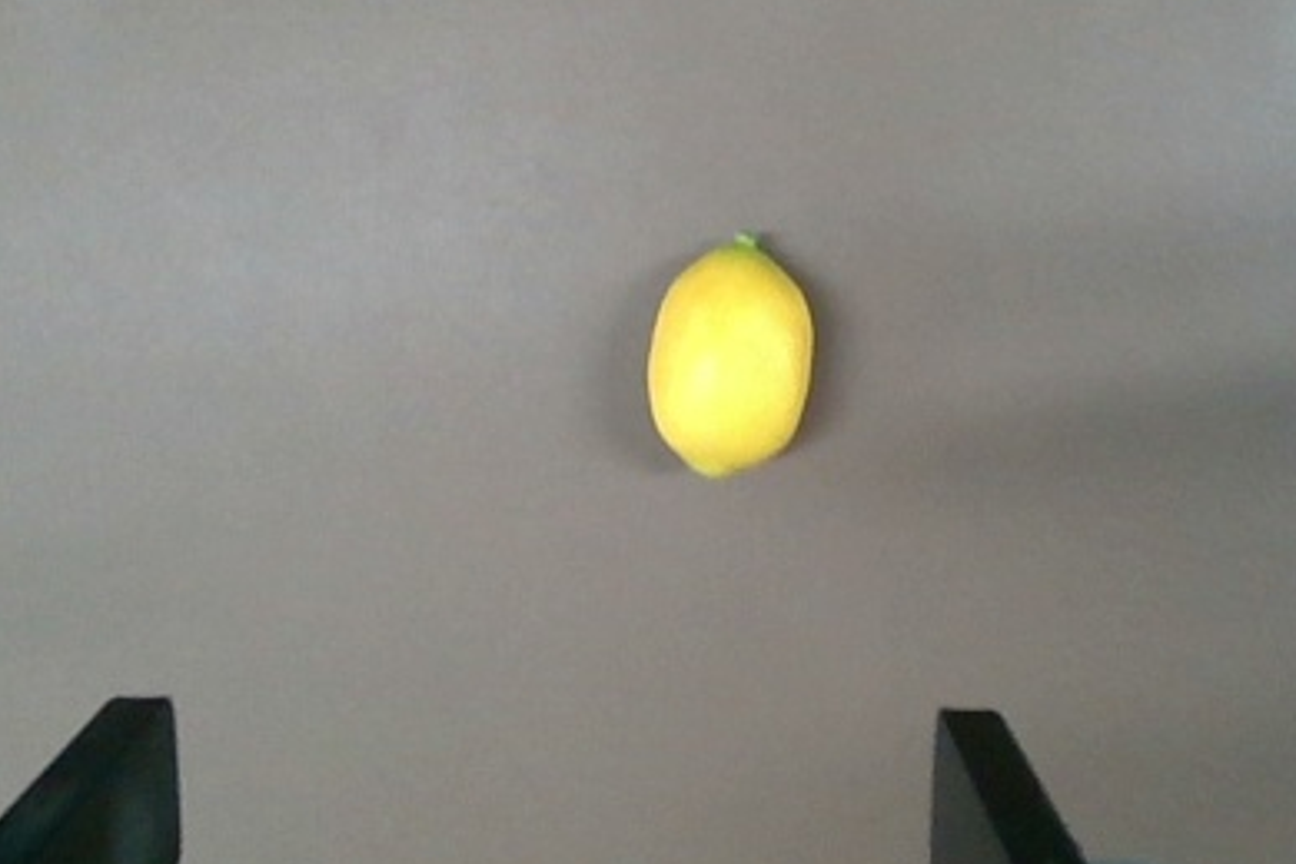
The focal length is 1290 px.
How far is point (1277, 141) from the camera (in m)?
0.513
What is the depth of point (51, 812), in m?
0.122
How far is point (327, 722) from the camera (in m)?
0.553
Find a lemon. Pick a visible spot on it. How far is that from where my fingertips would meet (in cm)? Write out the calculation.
Where the fingertips would meet: at (557, 773), depth ≈ 16.4 cm
Lemon: at (729, 357), depth ≈ 48.3 cm
Ahead = object depth − fingertip depth = 48.3 − 16.4 = 31.9 cm
Right of the fingertips ≈ 4.4 cm
Down from the fingertips ≈ -3.6 cm
Distance = √(ahead² + right² + down²) = √(31.9² + 4.4² + (-3.6)²) = 32.4 cm
